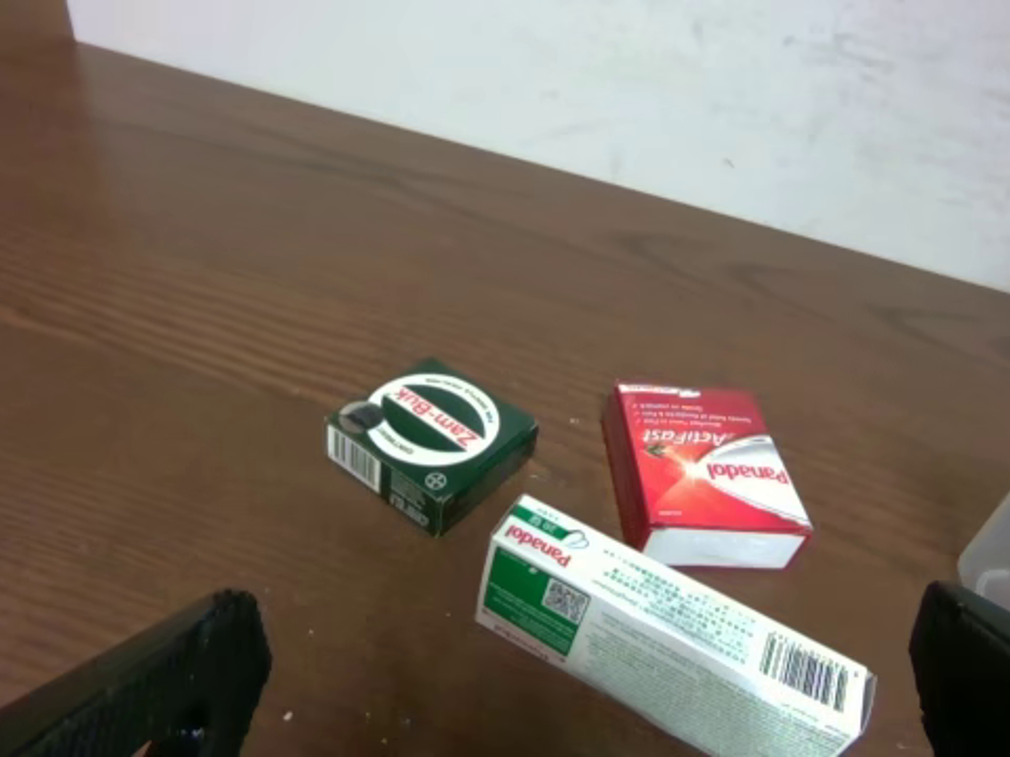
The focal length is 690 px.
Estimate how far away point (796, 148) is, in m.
0.54
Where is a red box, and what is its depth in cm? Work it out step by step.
Location: (705, 495)
Endpoints: (613, 472), (790, 479)
Size in the image = sqrt((790 - 613)^2 + (479 - 472)^2) = 177 px
Actual size ≈ 7.7 cm
Depth = focal length * actual size / size in the image = 690 * 7.7 / 177 = 30.0 cm
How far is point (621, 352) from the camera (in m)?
0.40
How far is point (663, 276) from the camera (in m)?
0.48
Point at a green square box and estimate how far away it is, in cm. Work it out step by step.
Location: (430, 440)
Endpoints: (372, 394), (495, 486)
Size in the image = sqrt((495 - 372)^2 + (486 - 394)^2) = 154 px
Actual size ≈ 6.5 cm
Depth = focal length * actual size / size in the image = 690 * 6.5 / 154 = 29.1 cm
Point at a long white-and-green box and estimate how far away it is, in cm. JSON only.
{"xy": [720, 673], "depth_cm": 20.0}
